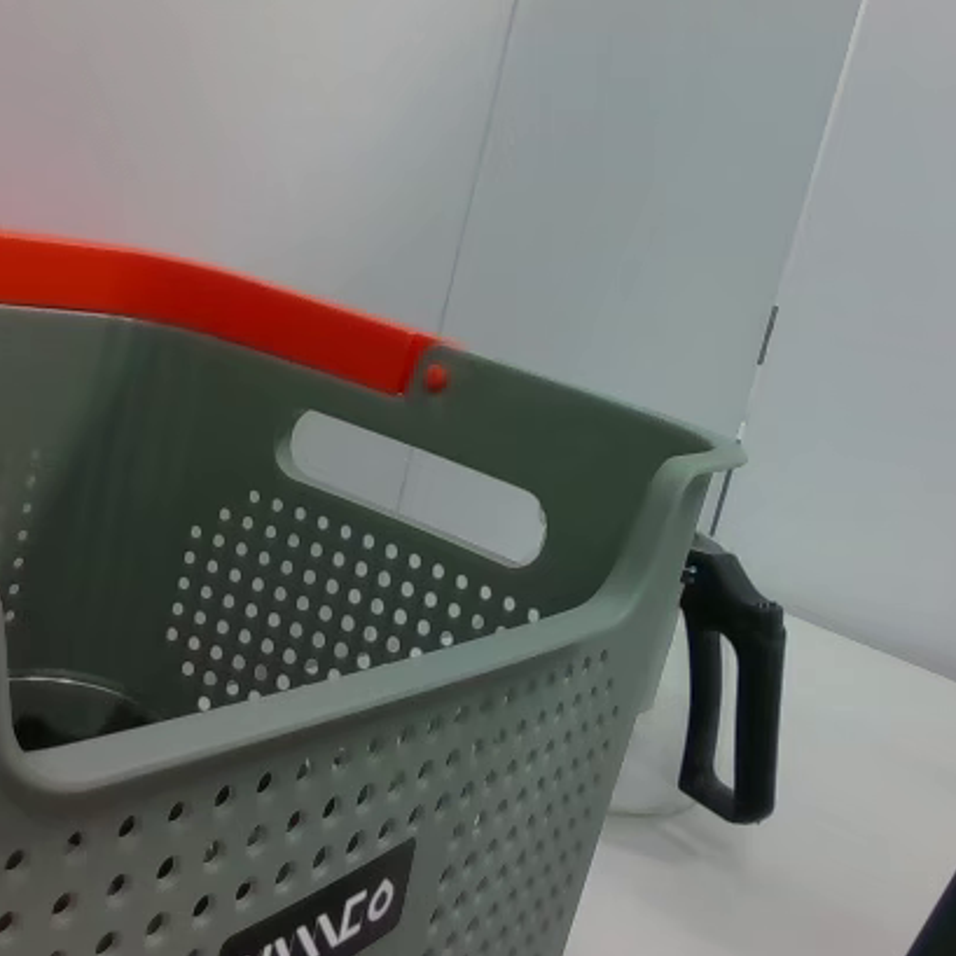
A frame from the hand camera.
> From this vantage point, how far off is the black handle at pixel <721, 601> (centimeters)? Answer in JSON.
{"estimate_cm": 58.3}
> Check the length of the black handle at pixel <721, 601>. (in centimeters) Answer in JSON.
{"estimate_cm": 10.9}
